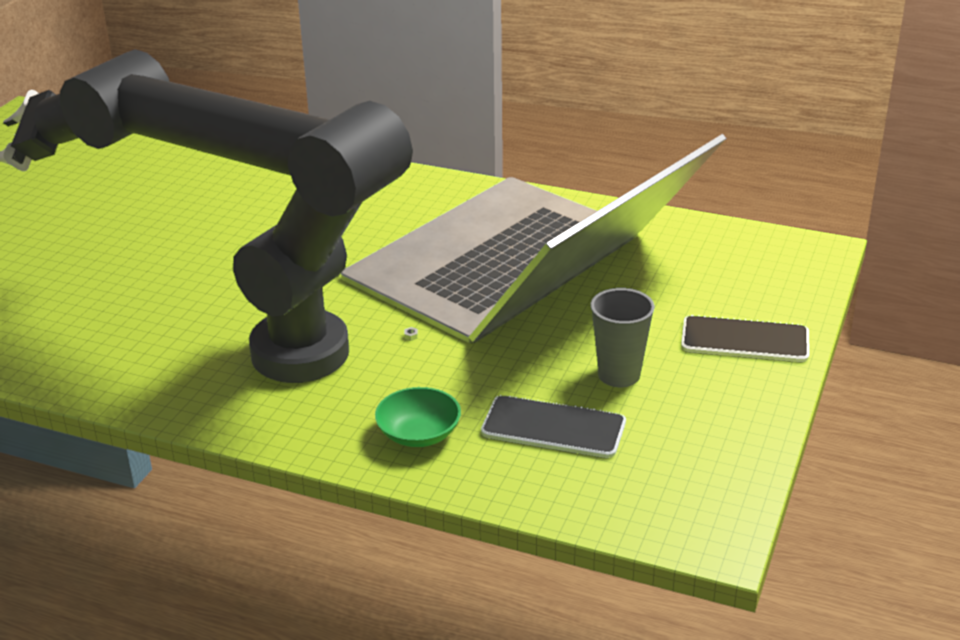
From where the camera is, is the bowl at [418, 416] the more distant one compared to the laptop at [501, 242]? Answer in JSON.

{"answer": false}

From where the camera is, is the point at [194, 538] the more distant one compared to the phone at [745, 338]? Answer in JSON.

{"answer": true}

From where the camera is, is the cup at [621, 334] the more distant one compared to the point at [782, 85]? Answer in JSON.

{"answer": false}

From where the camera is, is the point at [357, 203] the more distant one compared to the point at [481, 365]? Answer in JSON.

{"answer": false}

